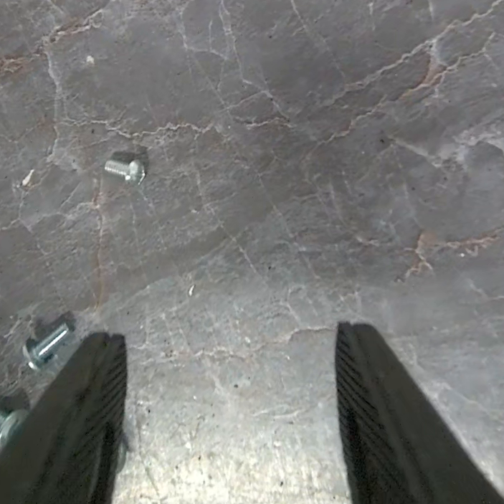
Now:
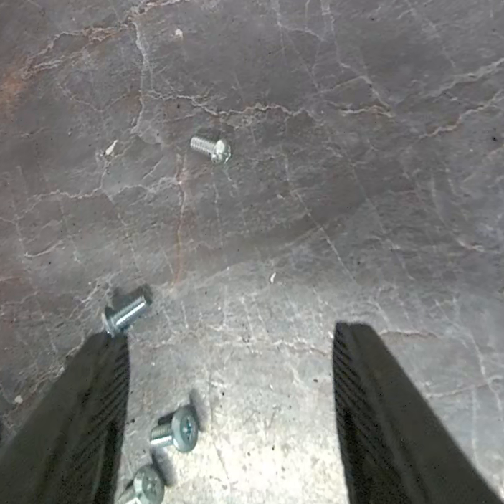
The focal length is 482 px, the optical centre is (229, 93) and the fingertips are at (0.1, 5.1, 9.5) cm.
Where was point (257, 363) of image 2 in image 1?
[180, 376]
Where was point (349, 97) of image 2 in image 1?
[253, 111]
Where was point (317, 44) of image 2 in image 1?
[221, 63]
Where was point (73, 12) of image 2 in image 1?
out of view
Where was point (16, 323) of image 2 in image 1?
out of view
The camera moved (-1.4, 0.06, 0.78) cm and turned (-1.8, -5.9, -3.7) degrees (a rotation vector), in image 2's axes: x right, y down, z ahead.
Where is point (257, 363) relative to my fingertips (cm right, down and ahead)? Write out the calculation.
Match in image 1: (180, 376)
Lens distortion: small
With the camera's turn undone = (180, 376) rotated by (1.8, 5.9, 3.7) degrees = (213, 352)
Parallax in x = 213 − 257 = -44 px
Pixels from centre = 213 − 229 = -16 px
Depth = (focal length × move right − pixels from centre × move ahead) / parallax = (482 × (-1.4) − (-16) × 0.78) / (-44) = (-674.8 − (-12.48)) / (-44) = -662.32 / (-44) = 15.1 cm
Right of the camera ≈ 0.9 cm
Down from the camera ≈ 7.9 cm
Offset = (right, down, depth) − fingertips = (0.9, 7.9, 15.1) − (0.1, 5.1, 9.5) = (0.8, 2.8, 5.6) cm
Is that point where the fingertips would close? no
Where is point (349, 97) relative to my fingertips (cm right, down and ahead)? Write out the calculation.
Match in image 1: (253, 111)
Lens distortion: small
With the camera's turn undone = (253, 111) rotated by (1.8, 5.9, 3.7) degrees = (302, 99)
Parallax in x = 302 − 349 = -47 px
Pixels from centre = 302 − 229 = 73 px
Depth = (focal length × move right − pixels from centre × move ahead) / parallax = (482 × (-1.4) − 73 × 0.78) / (-47) = (-674.8 − 56.94) / (-47) = -731.74 / (-47) = 15.6 cm
Right of the camera = (x − centre x) × depth / focal length = (349 − 229) × 15.6 / 482 = 3.9 cm
Down from the camera = (y − centre y) × depth / focal length = (97 − 93) × 15.6 / 482 = 0.1 cm
Offset = (right, down, depth) − fingertips = (3.9, 0.1, 15.6) − (0.1, 5.1, 9.5) = (3.8, -5.0, 6.1) cm
Is that point where the fingertips would close? no
